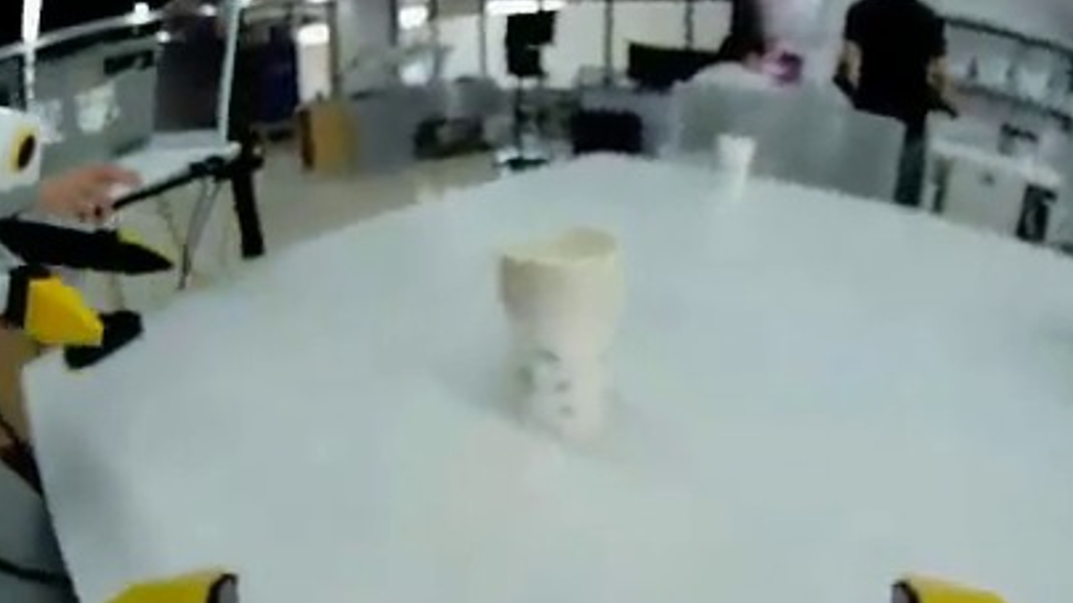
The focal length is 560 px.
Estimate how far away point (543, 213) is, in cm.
78.5
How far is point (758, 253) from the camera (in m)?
0.65
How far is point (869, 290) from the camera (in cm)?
54.7
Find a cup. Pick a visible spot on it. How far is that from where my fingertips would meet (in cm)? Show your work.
Where the fingertips would meet: pixel (604, 565), depth ≈ 12.8 cm
Cup: pixel (561, 288), depth ≈ 28.9 cm
Forward = object depth - fingertip depth = 28.9 - 12.8 = 16.1 cm
Right of the fingertips ≈ -0.9 cm
Down from the fingertips ≈ -8.0 cm
Distance = √(forward² + right² + down²) = √(16.1² + (-0.9)² + (-8.0)²) = 18.0 cm
